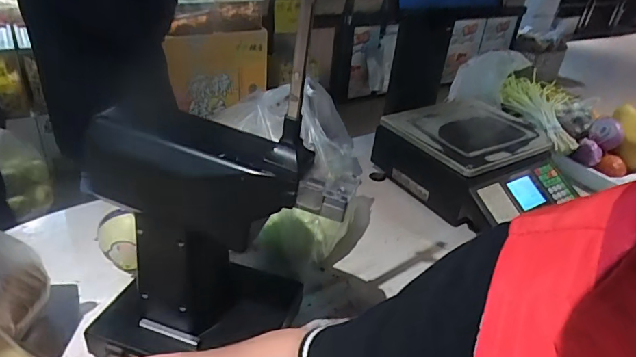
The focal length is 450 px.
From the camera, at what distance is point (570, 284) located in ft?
0.696

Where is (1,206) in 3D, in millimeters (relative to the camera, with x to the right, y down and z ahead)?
(-920, 80, 1308)

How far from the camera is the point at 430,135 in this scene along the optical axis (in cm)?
101.9

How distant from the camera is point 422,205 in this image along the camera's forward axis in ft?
3.400

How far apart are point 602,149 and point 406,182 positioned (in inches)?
20.01

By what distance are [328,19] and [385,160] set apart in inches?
51.07

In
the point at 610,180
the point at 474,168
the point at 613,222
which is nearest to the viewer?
the point at 613,222

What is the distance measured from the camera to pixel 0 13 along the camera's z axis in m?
2.177

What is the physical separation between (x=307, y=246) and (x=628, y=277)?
0.654m

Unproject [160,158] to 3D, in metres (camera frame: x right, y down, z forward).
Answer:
(-0.177, -0.023, 0.507)

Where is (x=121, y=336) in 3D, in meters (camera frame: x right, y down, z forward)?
(-0.274, 0.220, 0.628)

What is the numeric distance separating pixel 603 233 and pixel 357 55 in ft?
8.532

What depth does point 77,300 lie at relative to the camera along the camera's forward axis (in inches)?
30.61

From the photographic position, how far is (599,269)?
0.208 m

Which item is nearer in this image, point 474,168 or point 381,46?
point 474,168

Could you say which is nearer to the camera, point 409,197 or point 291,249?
point 291,249

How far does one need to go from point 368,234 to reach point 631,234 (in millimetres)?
741

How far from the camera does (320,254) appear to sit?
2.713 ft

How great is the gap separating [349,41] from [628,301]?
250.8cm

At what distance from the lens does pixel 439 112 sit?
1116 millimetres

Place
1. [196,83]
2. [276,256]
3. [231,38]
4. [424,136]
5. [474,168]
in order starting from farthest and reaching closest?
[196,83] → [231,38] → [424,136] → [474,168] → [276,256]

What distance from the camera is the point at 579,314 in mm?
194

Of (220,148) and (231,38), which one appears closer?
(220,148)
